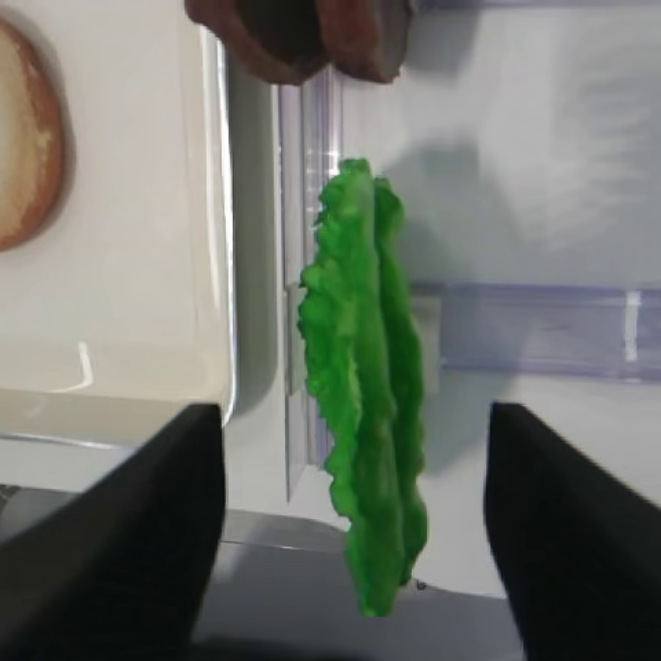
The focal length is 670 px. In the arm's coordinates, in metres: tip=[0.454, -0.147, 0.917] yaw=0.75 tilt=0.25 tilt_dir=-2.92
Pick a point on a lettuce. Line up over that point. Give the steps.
Lettuce: pixel (366, 400)
Where the gripper would land: (399, 353)
Gap right in the image ≈ -0.005 m
Gap up in the image ≈ -0.007 m
Image right, in the arm's axes = (cos(yaw), sin(yaw)) = (cos(0.75), sin(0.75)) = (0.732, 0.682)
Image up, in the arm's axes = (-sin(yaw), cos(yaw)) = (-0.682, 0.732)
Move = gap right * image right + gap up * image up = -0.005 * (0.732, 0.682) + (-0.007) * (-0.682, 0.732) = (0.001, -0.009) m
New position = tip + move = (0.454, -0.147) + (0.001, -0.009) = (0.455, -0.156) m
Length of the move = sqrt(0.001^2 + (-0.009)^2) = 0.009 m
Lined up to begin with (within 0.02 m)? 0.009 < 0.02, so yes
